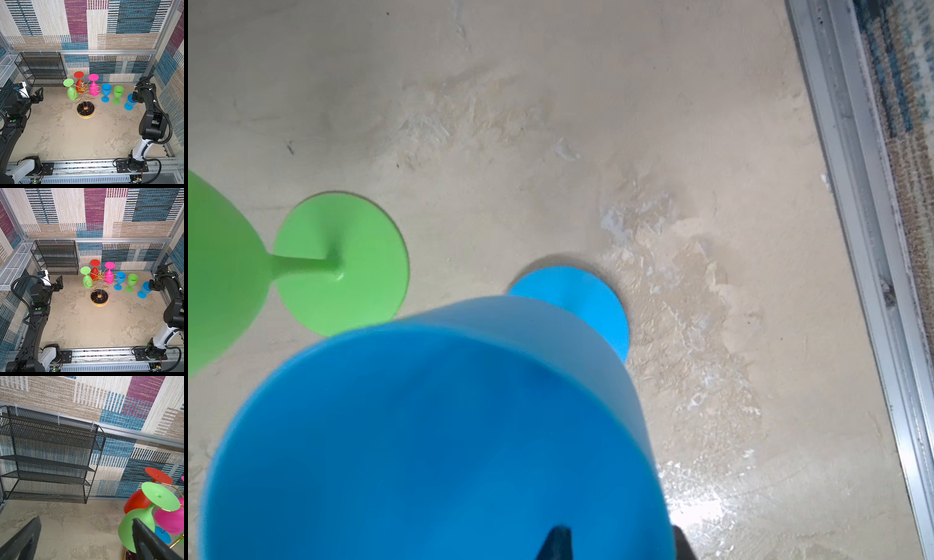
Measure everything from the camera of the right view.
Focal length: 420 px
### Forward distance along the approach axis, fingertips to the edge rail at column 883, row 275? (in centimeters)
20.6 centimeters in the pointing direction.

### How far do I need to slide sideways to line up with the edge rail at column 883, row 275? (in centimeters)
About 18.7 centimeters to the right, I think.

